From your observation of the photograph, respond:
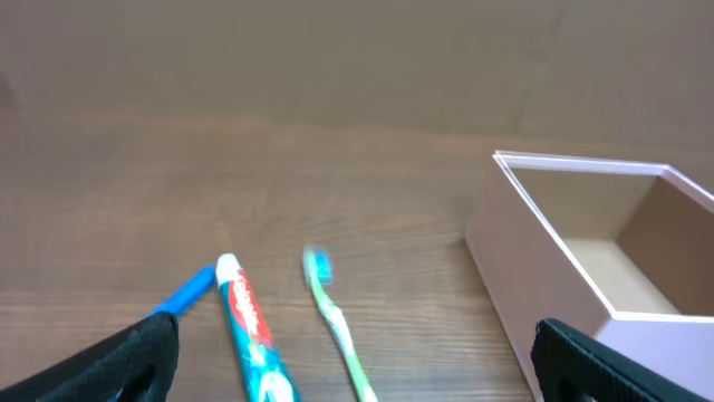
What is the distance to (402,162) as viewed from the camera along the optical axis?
526 millimetres

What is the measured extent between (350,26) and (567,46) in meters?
0.348

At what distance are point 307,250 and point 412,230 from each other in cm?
11.9

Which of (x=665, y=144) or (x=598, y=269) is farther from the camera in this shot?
(x=665, y=144)

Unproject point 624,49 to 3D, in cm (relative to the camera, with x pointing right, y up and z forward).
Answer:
(43.3, 24.9, 58.4)

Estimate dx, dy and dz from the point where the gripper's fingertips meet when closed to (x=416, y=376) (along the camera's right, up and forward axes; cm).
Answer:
(4.3, -9.2, 16.5)

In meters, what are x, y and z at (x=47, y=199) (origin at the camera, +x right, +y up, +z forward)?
(-0.328, 0.003, 0.378)

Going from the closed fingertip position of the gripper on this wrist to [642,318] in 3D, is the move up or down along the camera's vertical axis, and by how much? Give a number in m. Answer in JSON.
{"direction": "down", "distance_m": 0.031}

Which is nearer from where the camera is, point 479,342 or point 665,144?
point 479,342

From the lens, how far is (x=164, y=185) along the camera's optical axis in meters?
0.418

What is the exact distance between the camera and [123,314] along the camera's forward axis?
27.6cm

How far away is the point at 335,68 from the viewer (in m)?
0.555

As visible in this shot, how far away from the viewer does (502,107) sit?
62.3 cm

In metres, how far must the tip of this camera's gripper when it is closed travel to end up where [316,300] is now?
0.219

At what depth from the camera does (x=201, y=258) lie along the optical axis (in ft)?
1.089

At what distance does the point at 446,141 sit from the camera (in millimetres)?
605

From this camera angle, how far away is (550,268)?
246 mm

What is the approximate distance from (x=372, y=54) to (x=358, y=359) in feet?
1.450

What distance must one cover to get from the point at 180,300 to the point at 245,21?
40.0 cm

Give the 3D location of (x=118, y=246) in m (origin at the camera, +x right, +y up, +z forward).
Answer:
(-0.222, -0.041, 0.333)

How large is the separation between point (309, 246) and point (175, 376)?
159 mm

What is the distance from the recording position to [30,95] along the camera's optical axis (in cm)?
53.6

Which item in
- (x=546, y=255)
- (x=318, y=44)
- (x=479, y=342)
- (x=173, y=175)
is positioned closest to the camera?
(x=546, y=255)

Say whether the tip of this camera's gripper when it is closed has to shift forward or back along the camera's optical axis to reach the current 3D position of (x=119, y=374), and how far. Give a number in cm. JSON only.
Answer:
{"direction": "back", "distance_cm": 2.3}

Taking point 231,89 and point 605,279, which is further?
point 231,89

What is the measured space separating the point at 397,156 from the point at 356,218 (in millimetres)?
168

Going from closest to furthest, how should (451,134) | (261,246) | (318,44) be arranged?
(261,246) → (318,44) → (451,134)
